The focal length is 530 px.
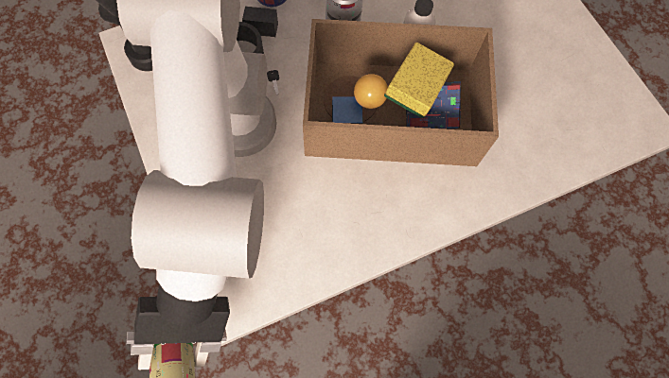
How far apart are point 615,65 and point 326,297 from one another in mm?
690

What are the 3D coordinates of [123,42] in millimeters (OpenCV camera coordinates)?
(-406, -281, 999)

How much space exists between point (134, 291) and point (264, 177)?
40.22 inches

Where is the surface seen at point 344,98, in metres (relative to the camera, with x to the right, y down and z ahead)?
(0.017, -0.154, 0.904)

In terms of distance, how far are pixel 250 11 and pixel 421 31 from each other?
323mm

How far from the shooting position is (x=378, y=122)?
0.951 m

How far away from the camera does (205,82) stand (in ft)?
1.651

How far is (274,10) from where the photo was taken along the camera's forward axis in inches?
38.62

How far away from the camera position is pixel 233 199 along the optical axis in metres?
0.467

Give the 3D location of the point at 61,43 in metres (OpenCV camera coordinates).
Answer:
(-1.073, -0.570, 2.028)

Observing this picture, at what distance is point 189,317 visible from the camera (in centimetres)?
54.3

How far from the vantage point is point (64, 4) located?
209.3cm

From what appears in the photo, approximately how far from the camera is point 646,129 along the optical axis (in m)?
0.963

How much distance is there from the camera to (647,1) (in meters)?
2.161

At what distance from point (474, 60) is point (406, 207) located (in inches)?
11.73

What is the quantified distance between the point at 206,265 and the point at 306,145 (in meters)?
0.441

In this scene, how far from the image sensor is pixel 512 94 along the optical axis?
98.1 centimetres
